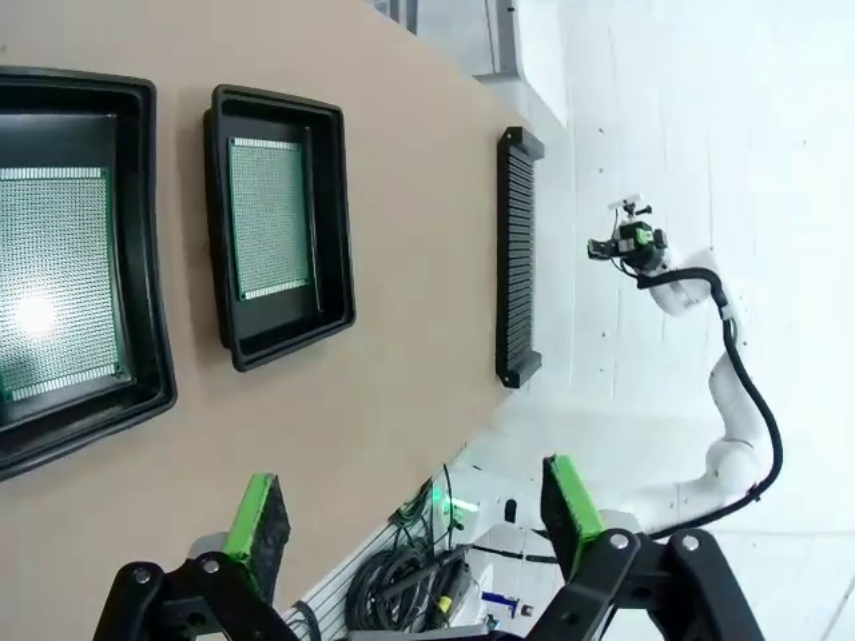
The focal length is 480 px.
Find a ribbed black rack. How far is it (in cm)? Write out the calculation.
Position in the image: (517, 361)
Edges: (518, 386), (520, 127)
Span in the image = √((520 − 518)² + (386 − 127)²) = 259 px
Actual span ≈ 46.9 cm
Depth = focal length × actual span ÷ span in the image = 480 × 46.9 ÷ 259 = 86.9 cm
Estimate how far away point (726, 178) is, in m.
1.598
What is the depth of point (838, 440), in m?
1.504
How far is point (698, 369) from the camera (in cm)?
177.4
